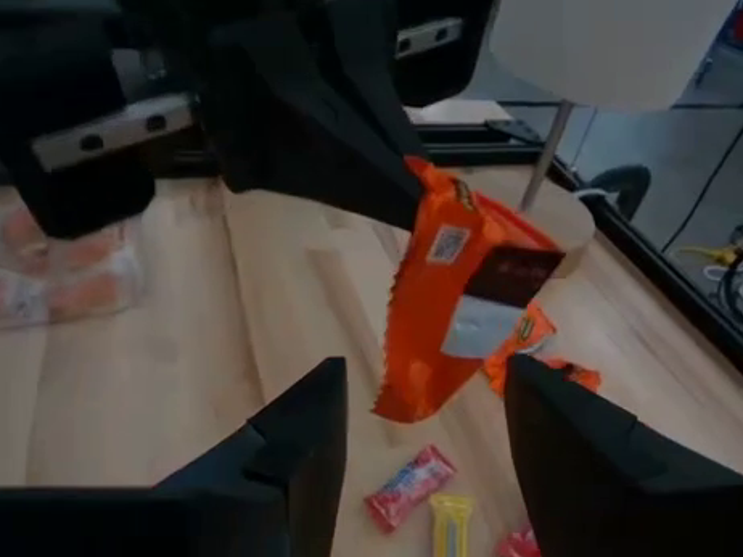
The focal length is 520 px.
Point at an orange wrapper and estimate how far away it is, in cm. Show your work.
Location: (480, 263)
Edges: (395, 288), (527, 305)
Size in the image = sqrt((527 - 395)**2 + (305 - 288)**2) = 133 px
True size ~ 3.1 cm
Depth = focal length * true size / size in the image = 520 * 3.1 / 133 = 12.1 cm
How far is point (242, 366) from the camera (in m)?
0.367
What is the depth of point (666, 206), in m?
2.363
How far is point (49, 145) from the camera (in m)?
0.149
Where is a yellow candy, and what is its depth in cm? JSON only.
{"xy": [451, 507], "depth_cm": 30.1}
